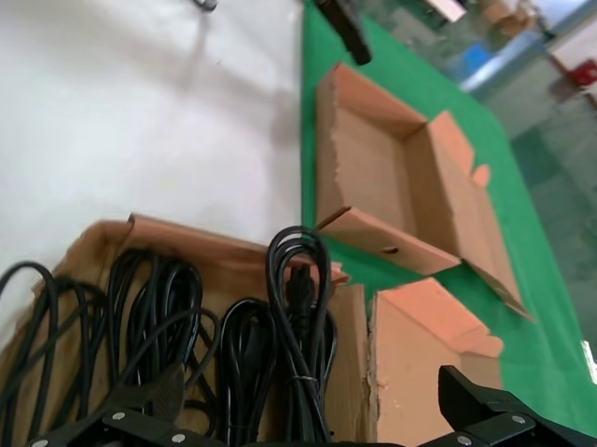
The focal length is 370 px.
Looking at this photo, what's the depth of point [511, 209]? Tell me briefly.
Around 71.6 centimetres.
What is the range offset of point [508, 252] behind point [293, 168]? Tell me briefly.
Point [508, 252] is farther by 17.9 centimetres.
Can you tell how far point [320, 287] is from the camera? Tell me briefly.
27.9 centimetres.
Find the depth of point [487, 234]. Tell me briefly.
Approximately 60.3 centimetres.
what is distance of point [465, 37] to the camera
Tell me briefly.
Around 499.5 centimetres.
